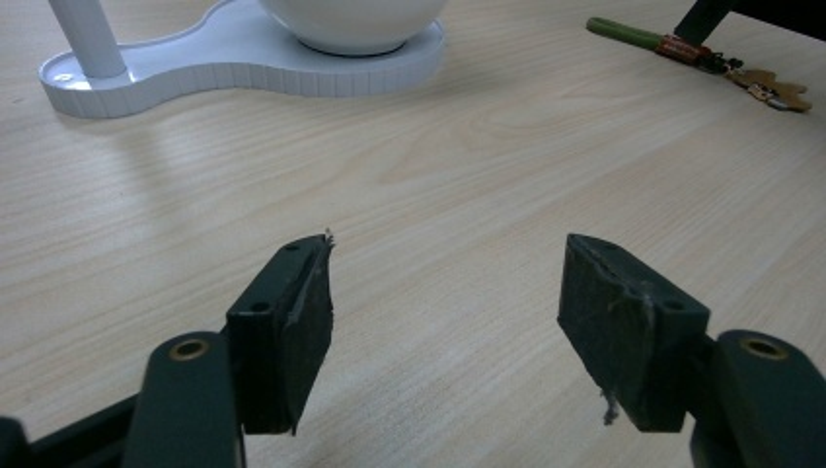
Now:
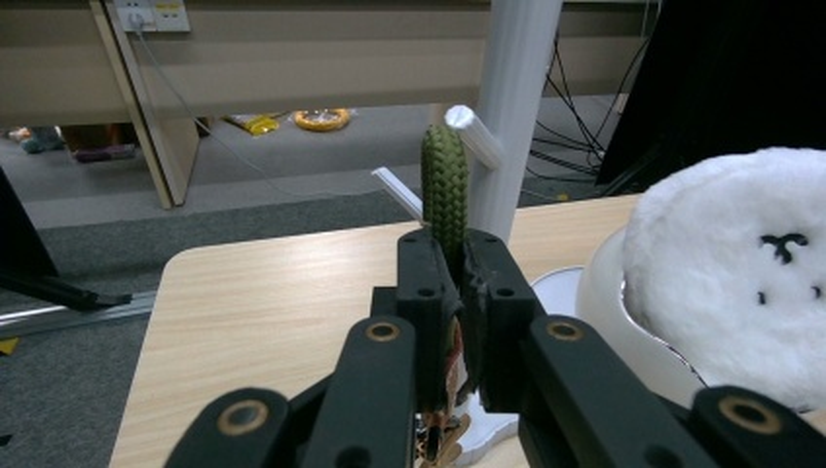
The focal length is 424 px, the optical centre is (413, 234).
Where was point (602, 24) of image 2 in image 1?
out of view
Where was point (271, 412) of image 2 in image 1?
on the gripper
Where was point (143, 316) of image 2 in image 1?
out of view
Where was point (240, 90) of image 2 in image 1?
out of view
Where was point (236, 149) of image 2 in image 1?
out of view
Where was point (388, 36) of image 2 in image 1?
out of view
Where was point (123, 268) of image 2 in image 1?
out of view
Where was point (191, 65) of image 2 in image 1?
out of view
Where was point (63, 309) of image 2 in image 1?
out of view
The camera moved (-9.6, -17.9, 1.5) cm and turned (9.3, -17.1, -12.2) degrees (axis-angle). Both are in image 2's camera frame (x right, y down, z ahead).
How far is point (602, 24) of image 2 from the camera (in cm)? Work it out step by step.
Same point in image 1: out of view, so can't triangulate
Estimated depth: about 164.4 cm
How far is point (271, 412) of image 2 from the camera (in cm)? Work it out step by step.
Same point in image 1: it moves with the camera, so can't triangulate
Estimated depth: about 5.6 cm
